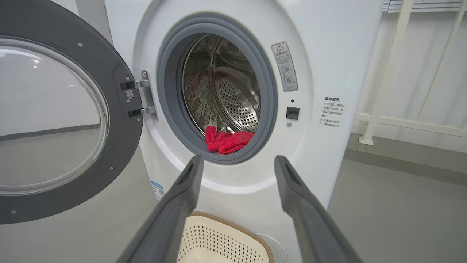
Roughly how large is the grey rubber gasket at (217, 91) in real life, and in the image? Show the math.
Real size ~ 32.8 cm
Endpoints: (192, 15), (241, 161)
Size in pixels = sqrt((241 - 192)**2 + (161 - 15)**2) = 154 px
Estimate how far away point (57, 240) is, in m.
0.616
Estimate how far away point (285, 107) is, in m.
0.334
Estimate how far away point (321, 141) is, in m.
0.306
